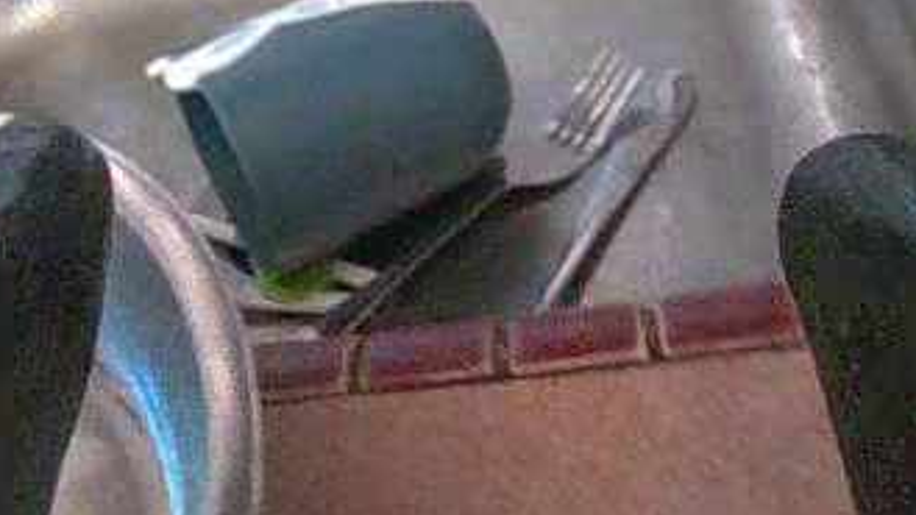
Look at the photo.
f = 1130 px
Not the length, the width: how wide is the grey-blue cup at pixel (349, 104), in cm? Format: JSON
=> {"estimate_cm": 9.5}
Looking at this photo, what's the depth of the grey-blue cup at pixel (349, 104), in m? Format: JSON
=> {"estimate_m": 0.323}
